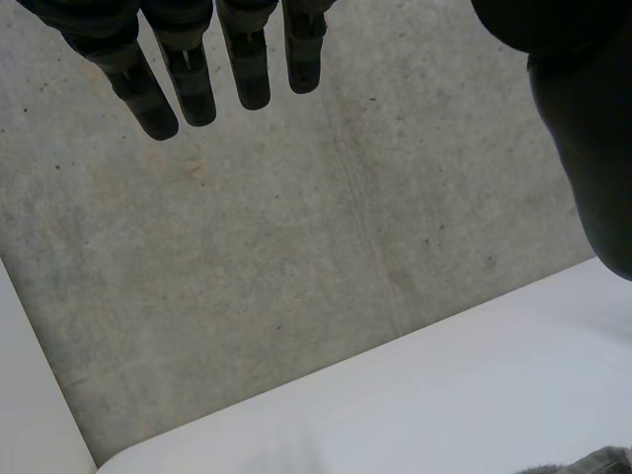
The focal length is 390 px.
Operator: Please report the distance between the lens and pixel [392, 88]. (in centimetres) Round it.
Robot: About 68 cm.
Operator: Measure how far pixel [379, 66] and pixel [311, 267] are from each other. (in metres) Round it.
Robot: About 0.37 m.
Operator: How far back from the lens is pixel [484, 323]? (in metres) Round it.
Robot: About 0.67 m.
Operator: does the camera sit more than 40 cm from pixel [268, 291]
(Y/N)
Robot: Y.
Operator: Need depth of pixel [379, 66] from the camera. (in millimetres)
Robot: About 672 mm.
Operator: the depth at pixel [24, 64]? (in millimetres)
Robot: About 576 mm.
